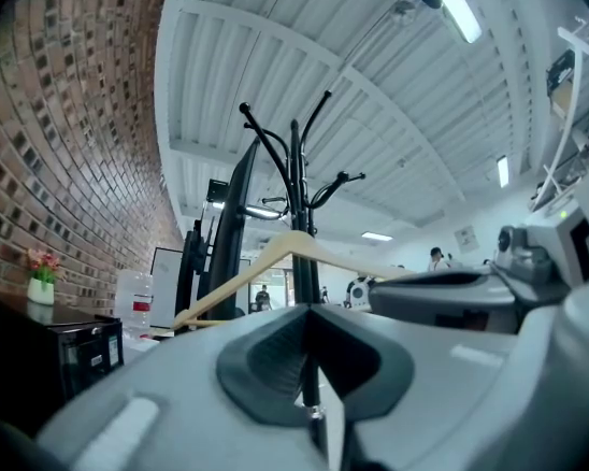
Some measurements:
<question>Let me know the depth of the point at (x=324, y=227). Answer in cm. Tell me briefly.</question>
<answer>From the viewpoint of this photo, the point at (x=324, y=227) is 385.5 cm away.</answer>
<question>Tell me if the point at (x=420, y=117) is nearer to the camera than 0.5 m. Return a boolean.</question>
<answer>False</answer>
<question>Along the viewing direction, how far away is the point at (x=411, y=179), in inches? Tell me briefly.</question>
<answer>From the viewpoint of this photo, the point at (x=411, y=179) is 88.2 in away.</answer>
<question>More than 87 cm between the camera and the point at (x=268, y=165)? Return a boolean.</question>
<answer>True</answer>
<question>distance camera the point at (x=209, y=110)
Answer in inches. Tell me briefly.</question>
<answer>The point at (x=209, y=110) is at a depth of 48.9 in.</answer>
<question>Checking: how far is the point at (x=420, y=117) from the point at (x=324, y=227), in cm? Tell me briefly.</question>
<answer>distance from the point at (x=420, y=117) to the point at (x=324, y=227) is roughly 291.7 cm</answer>
